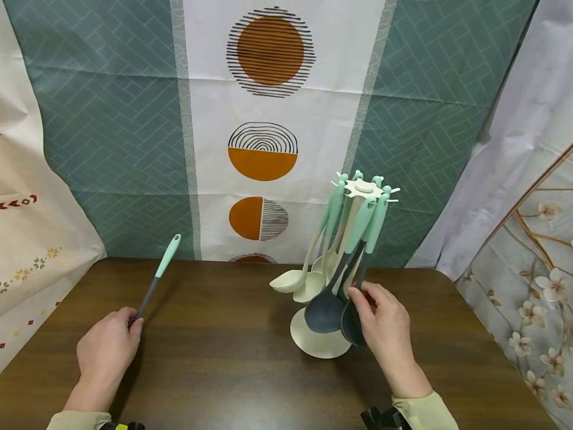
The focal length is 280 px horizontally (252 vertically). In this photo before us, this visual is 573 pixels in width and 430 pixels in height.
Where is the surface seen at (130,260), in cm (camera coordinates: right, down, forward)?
(-43.8, 14.2, 77.7)

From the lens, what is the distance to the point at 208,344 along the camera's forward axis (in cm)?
57.7

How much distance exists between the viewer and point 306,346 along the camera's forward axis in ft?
1.93

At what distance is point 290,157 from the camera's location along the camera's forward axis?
0.62 meters

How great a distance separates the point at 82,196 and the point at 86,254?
0.623 ft

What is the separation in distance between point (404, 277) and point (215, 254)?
54.0 cm

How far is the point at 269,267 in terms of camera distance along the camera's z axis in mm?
815

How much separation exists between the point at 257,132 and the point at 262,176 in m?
0.11

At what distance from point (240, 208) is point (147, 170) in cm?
22.6

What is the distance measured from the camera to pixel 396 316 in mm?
430

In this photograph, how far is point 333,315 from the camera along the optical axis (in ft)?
1.77

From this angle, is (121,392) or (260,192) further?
(260,192)

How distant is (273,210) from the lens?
69.8 cm

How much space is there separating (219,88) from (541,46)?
606 millimetres

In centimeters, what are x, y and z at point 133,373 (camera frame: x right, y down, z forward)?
(-28.7, 33.0, 52.1)

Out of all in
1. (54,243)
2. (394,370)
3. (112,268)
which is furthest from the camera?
(112,268)

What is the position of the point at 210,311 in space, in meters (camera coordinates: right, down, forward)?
(-0.177, 0.249, 0.653)

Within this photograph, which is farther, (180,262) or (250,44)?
(180,262)

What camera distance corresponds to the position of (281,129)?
58.4 centimetres

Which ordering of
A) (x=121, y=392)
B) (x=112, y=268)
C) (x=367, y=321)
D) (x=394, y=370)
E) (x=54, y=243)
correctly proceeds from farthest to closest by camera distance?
(x=112, y=268) → (x=54, y=243) → (x=121, y=392) → (x=367, y=321) → (x=394, y=370)

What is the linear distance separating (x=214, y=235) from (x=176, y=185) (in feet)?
0.61

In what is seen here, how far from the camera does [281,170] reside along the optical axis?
2.083 ft
